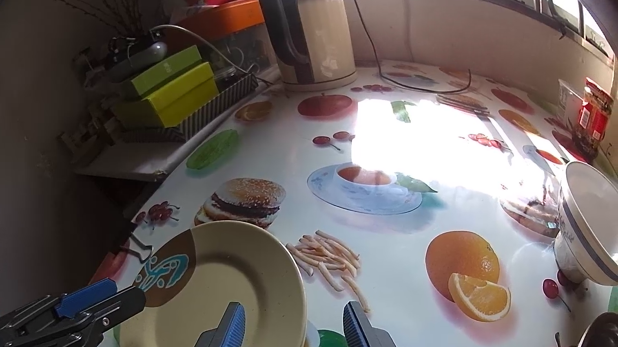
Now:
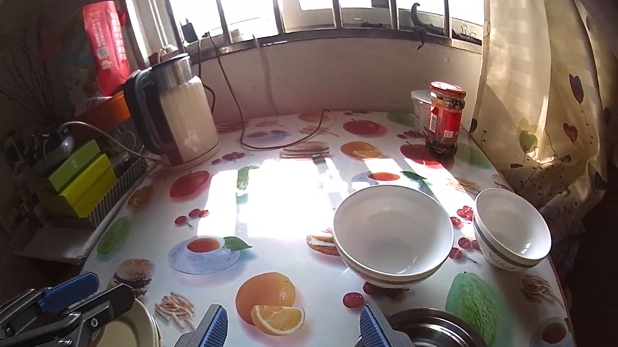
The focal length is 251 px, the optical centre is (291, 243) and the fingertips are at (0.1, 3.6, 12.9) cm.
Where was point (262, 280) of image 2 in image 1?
[458, 239]
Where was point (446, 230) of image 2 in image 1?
out of view
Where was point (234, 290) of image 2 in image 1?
[423, 246]
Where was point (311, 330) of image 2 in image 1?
[517, 321]
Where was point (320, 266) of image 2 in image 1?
[520, 238]
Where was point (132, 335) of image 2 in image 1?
[249, 287]
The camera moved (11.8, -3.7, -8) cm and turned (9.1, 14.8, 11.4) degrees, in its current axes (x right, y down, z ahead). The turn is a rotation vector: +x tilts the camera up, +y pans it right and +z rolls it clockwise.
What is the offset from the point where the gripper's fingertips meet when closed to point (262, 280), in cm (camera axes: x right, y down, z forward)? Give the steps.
Match in image 1: (458, 239)
Lens distortion: too large to triangulate
Estimated depth ≈ 27.6 cm
Right of the camera = (x − centre x) × depth ÷ focal length = (262 − 291) × 27.6 ÷ 251 = -3.2 cm
Down from the camera = (y − centre y) × depth ÷ focal length = (280 − 243) × 27.6 ÷ 251 = 4.1 cm
Offset = (right, down, depth) − fingertips = (-3.2, 4.1, 27.6) − (0.1, 3.6, 12.9) = (-3.3, 0.5, 14.7) cm
Would closing now pinch that exact spot? no
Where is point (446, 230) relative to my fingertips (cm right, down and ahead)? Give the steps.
Match in image 1: out of view, so can't triangulate
Estimated depth ≈ 19.6 cm
Right of the camera ≈ 13.9 cm
Down from the camera ≈ -1.2 cm
Offset = (right, down, depth) − fingertips = (13.9, -1.2, 19.6) − (0.1, 3.6, 12.9) = (13.8, -4.8, 6.7) cm
Would closing now pinch that exact spot? no
